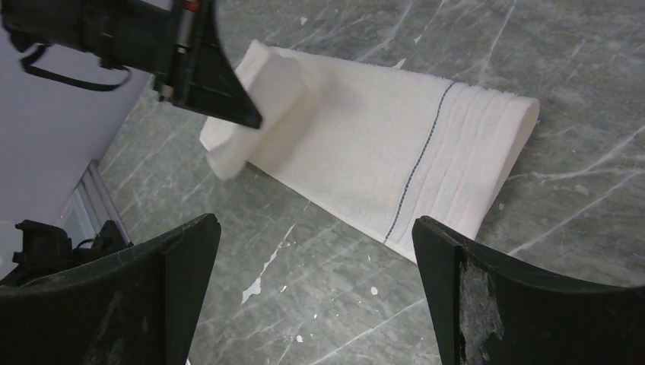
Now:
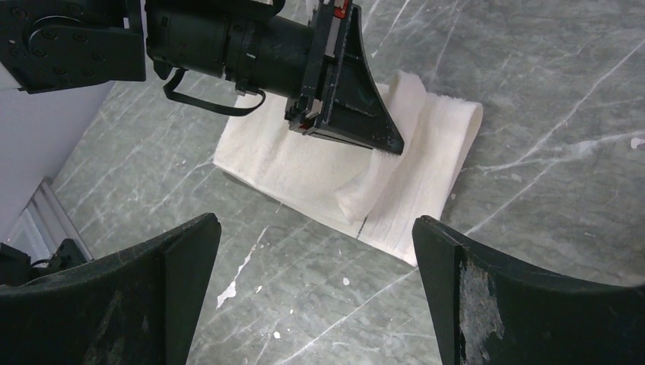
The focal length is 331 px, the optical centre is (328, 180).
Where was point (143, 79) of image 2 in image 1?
moved
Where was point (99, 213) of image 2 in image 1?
[137, 197]
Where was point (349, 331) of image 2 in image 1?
[375, 345]
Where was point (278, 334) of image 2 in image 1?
[300, 338]
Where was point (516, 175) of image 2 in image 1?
[581, 186]
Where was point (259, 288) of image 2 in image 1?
[284, 288]
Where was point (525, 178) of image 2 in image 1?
[593, 191]
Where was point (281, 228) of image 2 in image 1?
[309, 227]
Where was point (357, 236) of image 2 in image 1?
[383, 241]
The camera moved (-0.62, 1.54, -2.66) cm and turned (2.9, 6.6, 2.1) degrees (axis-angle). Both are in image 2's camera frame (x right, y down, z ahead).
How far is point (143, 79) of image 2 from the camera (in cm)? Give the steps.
Match in image 1: it moved, so can't triangulate
Estimated depth ~ 21.2 cm
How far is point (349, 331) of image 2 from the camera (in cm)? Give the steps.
Match in image 1: (375, 345)
Lens distortion: small
Corrected for the turn = (375, 345) rotated by (-2.9, -6.6, -2.1) degrees = (344, 363)
Disparity in y = 363 - 331 = 32 px
Pixels from centre = 363 - 180 = 183 px
Depth = (focal length * move down - pixels from centre * move ahead) / disparity = (331 * 1.54 - 183 * (-2.66)) / 32 = (509.74 - (-486.78)) / 32 = 996.52 / 32 = 31.1 cm
